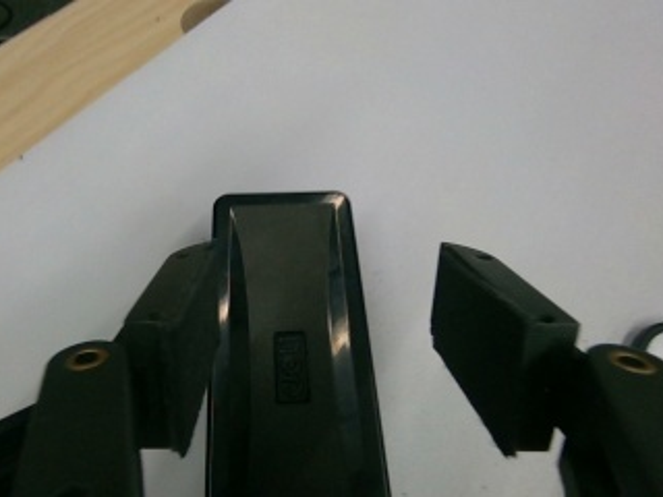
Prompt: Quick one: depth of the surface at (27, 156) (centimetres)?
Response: About 19.4cm.

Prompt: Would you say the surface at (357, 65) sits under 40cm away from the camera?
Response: Yes.

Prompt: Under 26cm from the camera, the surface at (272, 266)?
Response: Yes.

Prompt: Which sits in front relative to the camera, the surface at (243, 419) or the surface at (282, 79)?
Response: The surface at (243, 419).

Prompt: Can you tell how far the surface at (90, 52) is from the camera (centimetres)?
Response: About 25.8cm.

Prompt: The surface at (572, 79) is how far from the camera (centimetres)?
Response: About 25.5cm.

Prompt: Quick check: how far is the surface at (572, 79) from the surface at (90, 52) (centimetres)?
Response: About 27.7cm.

